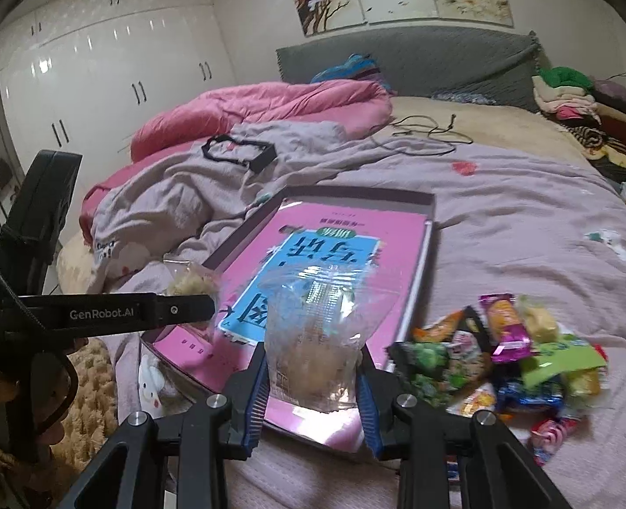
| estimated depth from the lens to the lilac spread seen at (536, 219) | 27 centimetres. |
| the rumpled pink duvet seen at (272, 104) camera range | 91 centimetres. |
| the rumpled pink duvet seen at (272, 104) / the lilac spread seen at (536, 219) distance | 94 centimetres. |
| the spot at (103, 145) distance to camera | 152 centimetres. |
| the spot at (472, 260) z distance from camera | 25 centimetres. |
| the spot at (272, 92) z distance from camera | 94 centimetres. |
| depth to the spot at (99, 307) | 9 centimetres. |
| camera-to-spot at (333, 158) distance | 53 centimetres. |
